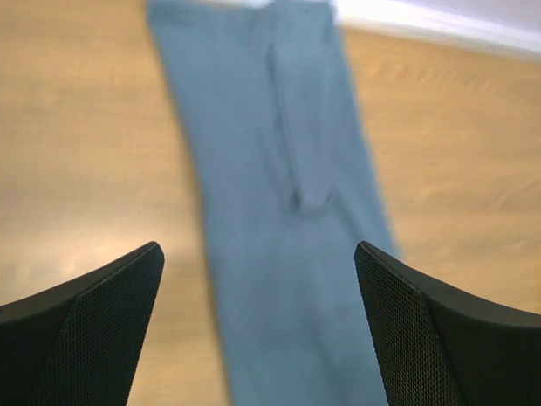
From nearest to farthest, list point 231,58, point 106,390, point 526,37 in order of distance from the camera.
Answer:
point 106,390
point 231,58
point 526,37

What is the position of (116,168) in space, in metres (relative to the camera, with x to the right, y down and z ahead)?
(-0.151, -0.034, 0.334)

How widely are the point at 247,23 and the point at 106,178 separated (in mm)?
243

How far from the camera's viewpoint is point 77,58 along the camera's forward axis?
0.341m

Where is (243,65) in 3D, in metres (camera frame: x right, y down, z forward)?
(-0.031, -0.158, 0.394)

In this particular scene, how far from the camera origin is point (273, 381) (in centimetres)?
34.0

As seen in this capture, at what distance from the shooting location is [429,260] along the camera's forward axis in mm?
423

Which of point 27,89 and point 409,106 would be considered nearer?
point 27,89

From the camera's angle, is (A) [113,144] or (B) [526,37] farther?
(B) [526,37]

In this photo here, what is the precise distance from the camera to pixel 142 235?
33.1cm

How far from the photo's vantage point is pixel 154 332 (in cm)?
31.9

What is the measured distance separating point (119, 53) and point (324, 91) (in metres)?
0.233

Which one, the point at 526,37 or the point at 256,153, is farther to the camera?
the point at 526,37

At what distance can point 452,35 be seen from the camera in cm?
50.4

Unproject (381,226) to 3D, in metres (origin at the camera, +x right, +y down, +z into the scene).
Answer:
(0.134, 0.029, 0.411)

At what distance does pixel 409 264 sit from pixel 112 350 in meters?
0.381

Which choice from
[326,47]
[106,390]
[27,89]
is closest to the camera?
[106,390]

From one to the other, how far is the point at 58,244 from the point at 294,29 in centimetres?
35.7

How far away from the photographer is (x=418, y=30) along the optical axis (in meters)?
0.485

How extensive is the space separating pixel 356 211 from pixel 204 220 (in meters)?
0.178

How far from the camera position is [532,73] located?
1.775ft

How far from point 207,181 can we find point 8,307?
0.928 feet

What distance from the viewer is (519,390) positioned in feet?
0.182
